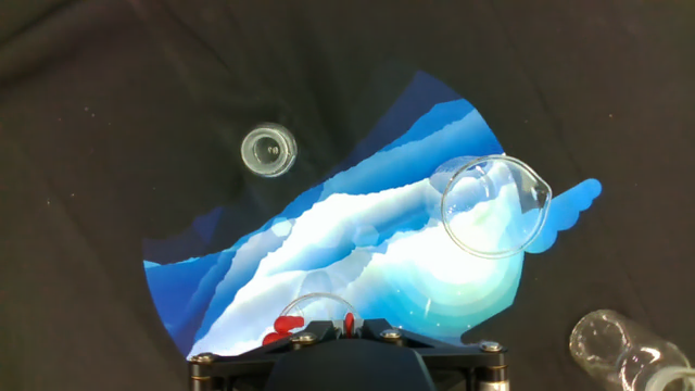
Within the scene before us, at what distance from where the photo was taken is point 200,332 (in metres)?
0.480

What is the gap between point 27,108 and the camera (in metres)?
0.445

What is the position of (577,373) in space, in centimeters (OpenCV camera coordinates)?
(23.0, 17.4, 50.3)

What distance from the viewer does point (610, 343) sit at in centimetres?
46.9

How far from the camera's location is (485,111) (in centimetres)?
46.6

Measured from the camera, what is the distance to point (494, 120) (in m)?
0.467

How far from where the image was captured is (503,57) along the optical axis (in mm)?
460

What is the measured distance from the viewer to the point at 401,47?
0.455m

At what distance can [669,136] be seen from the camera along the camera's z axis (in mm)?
476

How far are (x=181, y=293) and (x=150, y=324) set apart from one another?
43mm

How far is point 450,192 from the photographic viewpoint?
1.553 ft

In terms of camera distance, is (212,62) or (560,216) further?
(560,216)

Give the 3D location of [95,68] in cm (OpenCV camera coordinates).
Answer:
(-23.1, -12.0, 44.3)

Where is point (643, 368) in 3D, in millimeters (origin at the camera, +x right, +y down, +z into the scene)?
(241, 137, 405)

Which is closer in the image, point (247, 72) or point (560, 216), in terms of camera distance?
point (247, 72)

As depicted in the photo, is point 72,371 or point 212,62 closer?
point 212,62

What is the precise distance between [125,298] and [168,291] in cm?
4.1

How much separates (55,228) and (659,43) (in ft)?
1.951

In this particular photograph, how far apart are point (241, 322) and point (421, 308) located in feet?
0.583

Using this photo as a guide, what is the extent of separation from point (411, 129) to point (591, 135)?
0.570 ft

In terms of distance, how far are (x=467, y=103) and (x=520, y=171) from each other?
83mm
